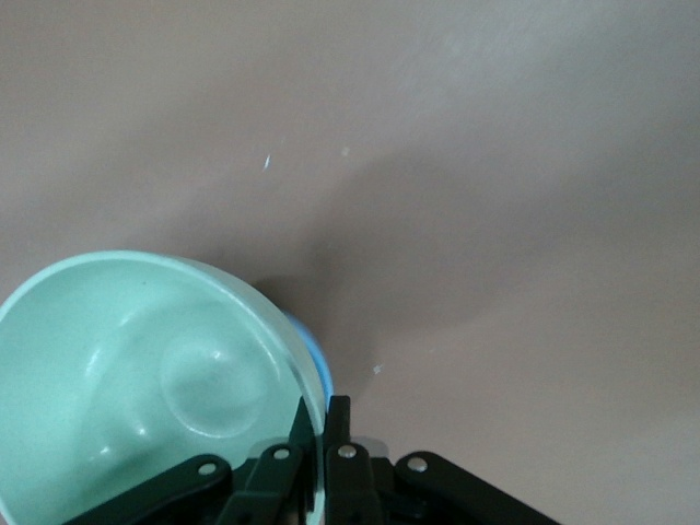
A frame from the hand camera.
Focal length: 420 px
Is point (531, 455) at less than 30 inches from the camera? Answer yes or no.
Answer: Yes.
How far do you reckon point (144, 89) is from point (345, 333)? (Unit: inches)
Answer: 9.2 inches.
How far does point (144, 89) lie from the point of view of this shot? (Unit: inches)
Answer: 11.9 inches.
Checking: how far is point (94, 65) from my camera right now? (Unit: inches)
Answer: 11.9 inches.
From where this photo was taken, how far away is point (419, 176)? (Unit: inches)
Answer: 12.1 inches.
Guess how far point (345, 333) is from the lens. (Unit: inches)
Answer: 13.3 inches.
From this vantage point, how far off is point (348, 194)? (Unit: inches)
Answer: 12.3 inches.
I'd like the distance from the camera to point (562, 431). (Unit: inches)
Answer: 13.5 inches.
